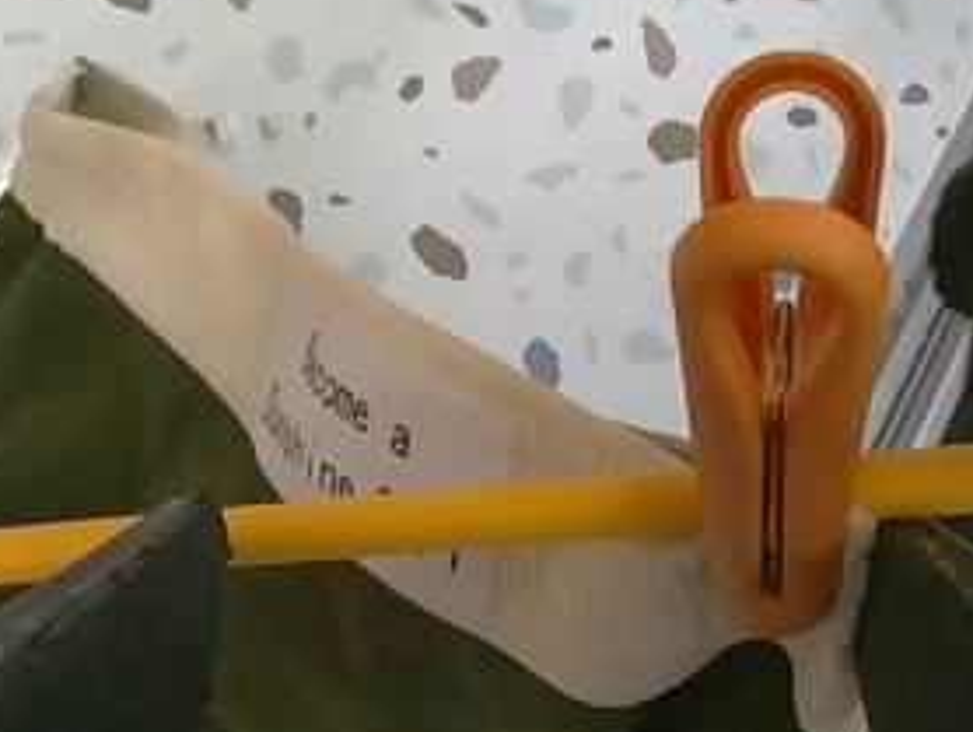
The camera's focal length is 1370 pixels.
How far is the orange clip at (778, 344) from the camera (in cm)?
11.0
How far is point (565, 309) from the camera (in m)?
0.430
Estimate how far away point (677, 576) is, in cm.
15.5
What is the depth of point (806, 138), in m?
0.497
